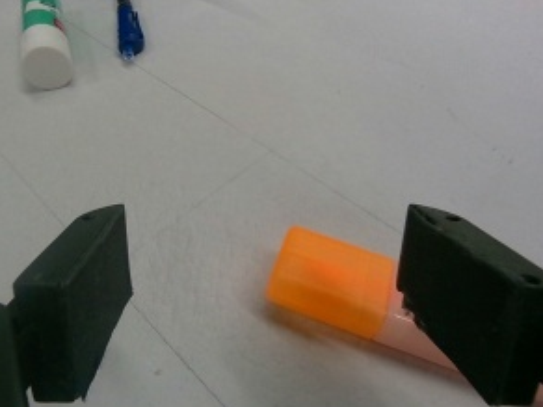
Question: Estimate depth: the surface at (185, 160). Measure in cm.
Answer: 18.4 cm

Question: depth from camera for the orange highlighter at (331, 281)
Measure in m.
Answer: 0.128 m

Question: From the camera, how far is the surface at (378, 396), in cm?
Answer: 12.6 cm

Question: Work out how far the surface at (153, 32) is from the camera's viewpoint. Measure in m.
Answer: 0.259 m

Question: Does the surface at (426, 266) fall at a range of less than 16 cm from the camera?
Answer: yes

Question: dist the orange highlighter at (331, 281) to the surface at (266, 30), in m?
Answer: 0.195 m

